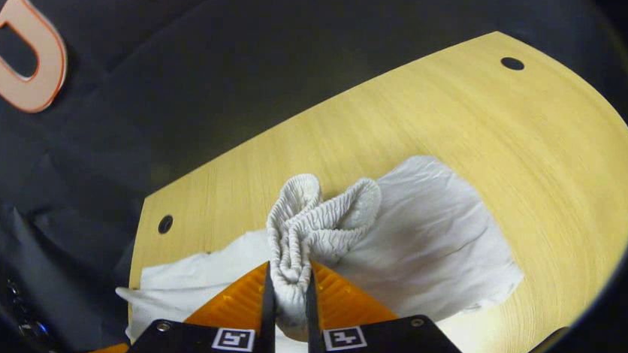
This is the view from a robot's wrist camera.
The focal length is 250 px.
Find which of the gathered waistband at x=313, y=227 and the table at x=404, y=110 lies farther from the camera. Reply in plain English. Between the gathered waistband at x=313, y=227 and the table at x=404, y=110, the one lying at greater depth is the table.
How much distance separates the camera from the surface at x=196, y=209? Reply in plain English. The z-distance from the camera to the surface at x=196, y=209 is 51 cm.
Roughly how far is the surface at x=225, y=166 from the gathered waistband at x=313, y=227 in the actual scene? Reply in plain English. The distance from the surface at x=225, y=166 to the gathered waistband at x=313, y=227 is 43 cm.
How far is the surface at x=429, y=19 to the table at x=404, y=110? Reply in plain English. Between the surface at x=429, y=19 and the table at x=404, y=110, the distance is 25 cm.
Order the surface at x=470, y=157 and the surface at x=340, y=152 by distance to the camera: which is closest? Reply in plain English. Of the surface at x=470, y=157 and the surface at x=340, y=152, the one in front from the camera's view is the surface at x=470, y=157.
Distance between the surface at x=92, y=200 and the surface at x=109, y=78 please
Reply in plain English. The estimated distance from the surface at x=109, y=78 to the surface at x=92, y=200 is 43 cm.
